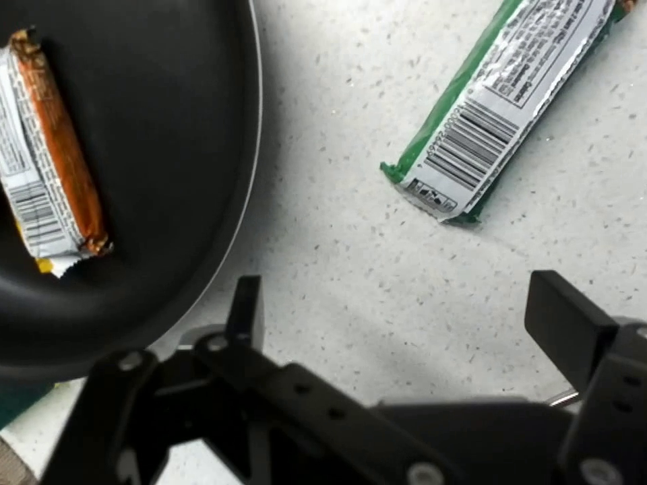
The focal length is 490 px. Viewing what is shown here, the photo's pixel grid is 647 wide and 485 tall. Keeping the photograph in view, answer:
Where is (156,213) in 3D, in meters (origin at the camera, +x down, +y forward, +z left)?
(-0.016, 0.262, 0.091)

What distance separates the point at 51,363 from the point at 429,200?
200 mm

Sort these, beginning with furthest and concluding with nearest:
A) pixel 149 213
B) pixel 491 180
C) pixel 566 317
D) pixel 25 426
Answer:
1. pixel 25 426
2. pixel 149 213
3. pixel 491 180
4. pixel 566 317

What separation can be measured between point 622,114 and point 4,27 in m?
0.306

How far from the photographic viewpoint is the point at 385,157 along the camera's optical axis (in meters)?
0.242

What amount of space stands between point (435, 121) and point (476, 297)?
0.095 metres

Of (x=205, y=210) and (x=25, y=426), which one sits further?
(x=25, y=426)

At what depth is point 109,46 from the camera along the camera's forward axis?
245mm

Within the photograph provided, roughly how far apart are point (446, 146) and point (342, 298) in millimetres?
99

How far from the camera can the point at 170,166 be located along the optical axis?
0.254 metres

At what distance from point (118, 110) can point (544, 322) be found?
0.222 meters

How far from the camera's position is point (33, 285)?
0.913 ft

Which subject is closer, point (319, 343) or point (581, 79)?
point (581, 79)

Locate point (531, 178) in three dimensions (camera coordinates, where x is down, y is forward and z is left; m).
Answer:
(-0.030, 0.234, -0.097)

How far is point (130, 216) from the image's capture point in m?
0.266

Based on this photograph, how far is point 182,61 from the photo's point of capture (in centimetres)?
24.0

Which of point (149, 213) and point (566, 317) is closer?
point (566, 317)

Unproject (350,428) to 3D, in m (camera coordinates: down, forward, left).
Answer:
(0.030, 0.079, -0.004)

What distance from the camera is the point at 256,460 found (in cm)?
9.9

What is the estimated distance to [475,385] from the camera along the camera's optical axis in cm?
26.7

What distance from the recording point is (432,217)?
0.808 ft

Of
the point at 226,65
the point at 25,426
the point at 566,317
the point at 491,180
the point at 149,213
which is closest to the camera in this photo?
the point at 566,317

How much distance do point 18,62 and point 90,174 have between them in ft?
0.207
